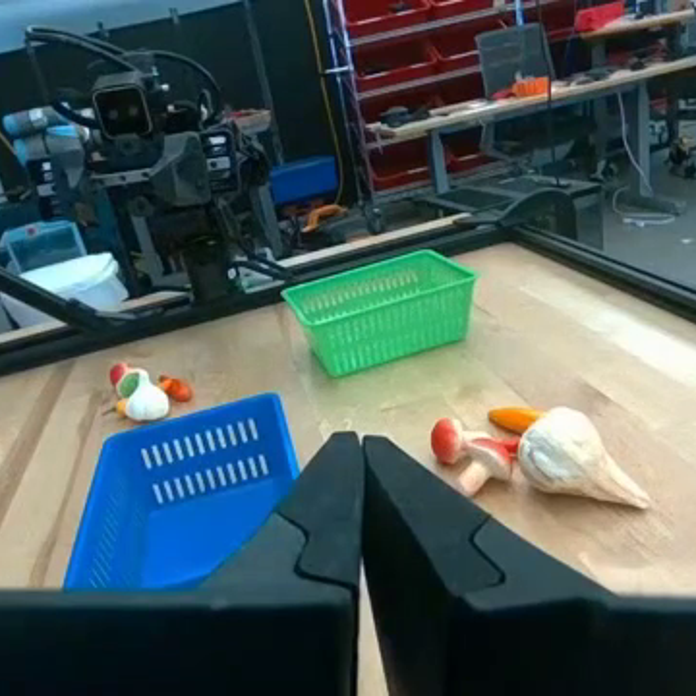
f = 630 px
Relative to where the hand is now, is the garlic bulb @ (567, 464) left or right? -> Right.
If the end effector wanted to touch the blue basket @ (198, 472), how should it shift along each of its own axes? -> Left by 8.0 cm; down by 15.7 cm; forward by 25.4 cm.
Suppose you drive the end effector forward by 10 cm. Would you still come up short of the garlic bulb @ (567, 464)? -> Yes.
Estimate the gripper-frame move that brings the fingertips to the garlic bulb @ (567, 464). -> Right by 12.3 cm; down by 11.1 cm; forward by 18.5 cm.
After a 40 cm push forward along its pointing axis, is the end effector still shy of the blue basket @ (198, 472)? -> No.
